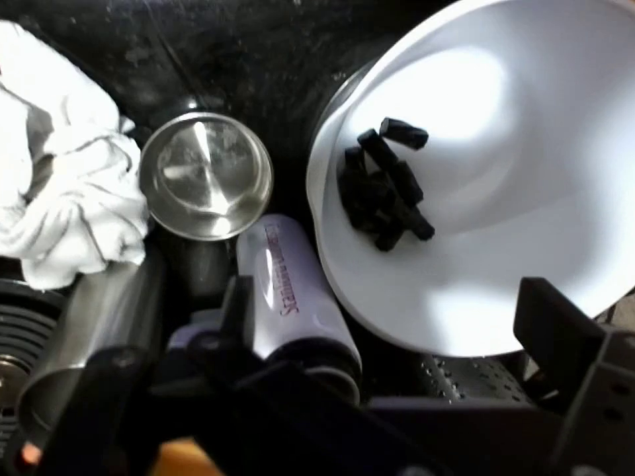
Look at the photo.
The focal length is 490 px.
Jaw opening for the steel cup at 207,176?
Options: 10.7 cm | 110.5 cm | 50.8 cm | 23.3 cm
10.7 cm

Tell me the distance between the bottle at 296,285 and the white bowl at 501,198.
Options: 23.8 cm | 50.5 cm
23.8 cm

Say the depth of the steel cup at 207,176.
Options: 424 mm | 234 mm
424 mm

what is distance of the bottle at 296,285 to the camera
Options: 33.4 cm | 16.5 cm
33.4 cm

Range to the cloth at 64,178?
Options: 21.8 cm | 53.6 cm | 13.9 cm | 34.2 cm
34.2 cm

